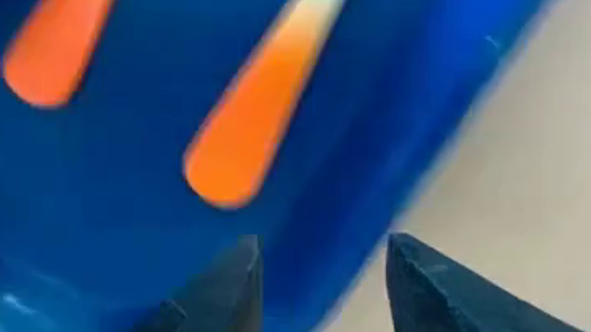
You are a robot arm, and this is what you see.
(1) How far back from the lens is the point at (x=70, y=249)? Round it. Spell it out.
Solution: Seventeen centimetres
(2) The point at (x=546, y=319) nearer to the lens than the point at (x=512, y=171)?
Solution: Yes
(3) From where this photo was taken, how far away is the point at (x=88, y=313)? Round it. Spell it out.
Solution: Eighteen centimetres
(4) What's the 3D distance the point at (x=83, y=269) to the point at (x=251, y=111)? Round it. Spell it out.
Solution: Eight centimetres
